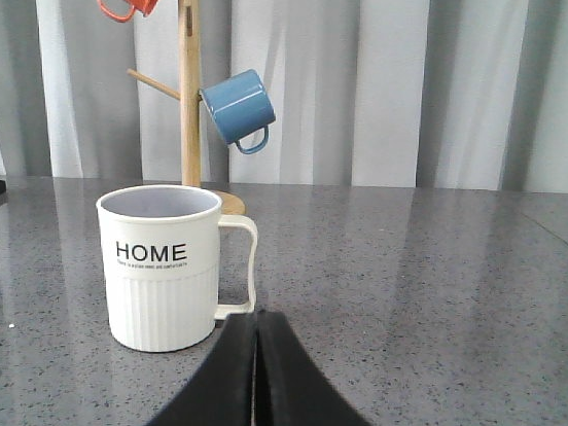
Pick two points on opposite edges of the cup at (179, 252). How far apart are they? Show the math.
Real span: about 11.2 cm
Endpoints: (172, 185), (190, 346)
Span in pixels = sqrt((190 - 172)^2 + (346 - 185)^2) = 162 px
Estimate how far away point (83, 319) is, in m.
0.365
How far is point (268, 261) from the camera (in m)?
0.469
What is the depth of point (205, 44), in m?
0.679
